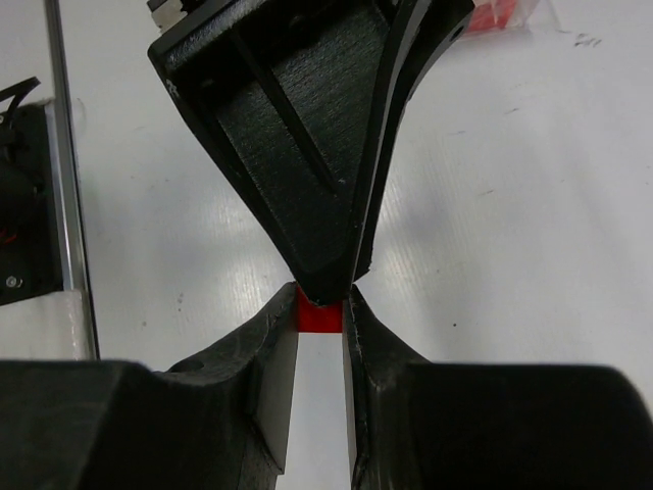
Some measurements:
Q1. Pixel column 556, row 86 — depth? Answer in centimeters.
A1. It's 38.2 centimeters away.

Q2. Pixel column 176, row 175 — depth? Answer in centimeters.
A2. It's 39.5 centimeters away.

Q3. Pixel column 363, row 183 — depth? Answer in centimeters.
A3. It's 11.7 centimeters away.

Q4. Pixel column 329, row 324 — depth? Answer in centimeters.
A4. It's 10.2 centimeters away.

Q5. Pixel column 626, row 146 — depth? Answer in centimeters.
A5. It's 36.4 centimeters away.

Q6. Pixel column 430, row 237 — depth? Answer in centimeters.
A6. It's 36.1 centimeters away.

